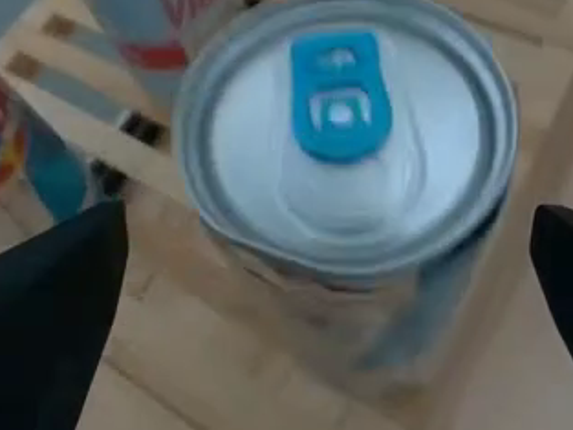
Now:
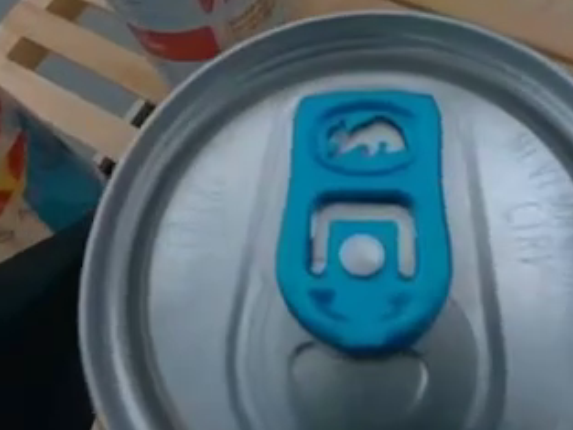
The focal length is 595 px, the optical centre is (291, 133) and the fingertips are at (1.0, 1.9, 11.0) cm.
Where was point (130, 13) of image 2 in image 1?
[114, 27]
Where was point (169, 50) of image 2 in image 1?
[145, 60]
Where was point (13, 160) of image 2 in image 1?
[18, 139]
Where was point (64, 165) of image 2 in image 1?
[57, 155]
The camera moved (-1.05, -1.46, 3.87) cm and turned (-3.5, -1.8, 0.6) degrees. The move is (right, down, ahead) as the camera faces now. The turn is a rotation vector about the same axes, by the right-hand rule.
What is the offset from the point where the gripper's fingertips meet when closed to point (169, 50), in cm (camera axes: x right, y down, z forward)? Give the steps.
In image 1: (145, 60)
Lens distortion: small
With the camera's turn undone = (145, 60) rotated by (3.5, 1.8, -0.6) degrees = (162, 25)
Shift in y = 25 - 50 = -25 px
Pixels from centre = 25 - 133 = -108 px
Depth = (focal length * move down - pixels from centre * move ahead) / shift = (595 * (-1.46) - (-108) * 3.87) / (-25) = (-868.7 - (-417.96)) / (-25) = -450.74 / (-25) = 18.0 cm
Right of the camera = (x - centre x) * depth / focal length = (169 - 291) * 18.0 / 595 = -3.7 cm
Down from the camera = (y - centre y) * depth / focal length = (50 - 133) * 18.0 / 595 = -2.5 cm
Offset = (right, down, depth) - fingertips = (-3.7, -2.5, 18.0) - (1.0, 1.9, 11.0) = (-4.7, -4.4, 7.0) cm
Between the fingers? no
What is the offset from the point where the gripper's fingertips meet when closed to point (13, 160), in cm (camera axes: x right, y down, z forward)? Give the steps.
In image 1: (18, 139)
Lens distortion: small
With the camera's turn undone = (18, 139) rotated by (3.5, 1.8, -0.6) degrees = (40, 106)
Shift in y = 106 - 160 = -54 px
Pixels from centre = 106 - 133 = -27 px
Depth = (focal length * move down - pixels from centre * move ahead) / shift = (595 * (-1.46) - (-27) * 3.87) / (-54) = (-868.7 - (-104.49)) / (-54) = -764.21 / (-54) = 14.2 cm
Right of the camera = (x - centre x) * depth / focal length = (13 - 291) * 14.2 / 595 = -6.6 cm
Down from the camera = (y - centre y) * depth / focal length = (160 - 133) * 14.2 / 595 = 0.6 cm
Offset = (right, down, depth) - fingertips = (-6.6, 0.6, 14.2) - (1.0, 1.9, 11.0) = (-7.6, -1.3, 3.2) cm
Between the fingers? no
